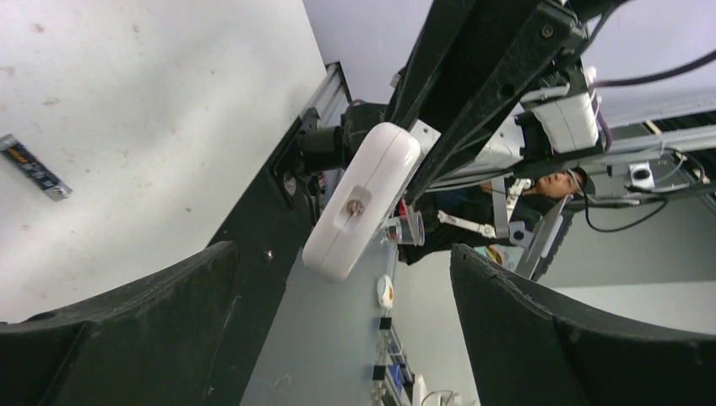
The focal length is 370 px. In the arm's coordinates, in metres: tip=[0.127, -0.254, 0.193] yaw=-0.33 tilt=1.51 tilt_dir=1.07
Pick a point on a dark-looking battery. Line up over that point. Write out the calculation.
Dark-looking battery: pixel (56, 189)
Spot straight below the gripper: (33, 285)
Error right in the image ≈ -0.015 m, after correcting for the viewing angle (in raw pixels, the point is right of the landing spot)
Error up in the image ≈ 0.052 m
Image right, in the arm's axes = (cos(yaw), sin(yaw)) = (cos(-0.33), sin(-0.33)) = (0.946, -0.324)
Image up, in the arm's axes = (-sin(yaw), cos(yaw)) = (0.324, 0.946)
Move = error right × image right + error up × image up = -0.015 × (0.946, -0.324) + 0.052 × (0.324, 0.946) = (0.003, 0.054) m
New position = tip + move = (0.127, -0.254) + (0.003, 0.054) = (0.130, -0.200) m
Distance to move = √(0.003² + 0.054²) = 0.054 m
Lined up to begin with (within 0.02 m)? 0.054 ≥ 0.02, so no
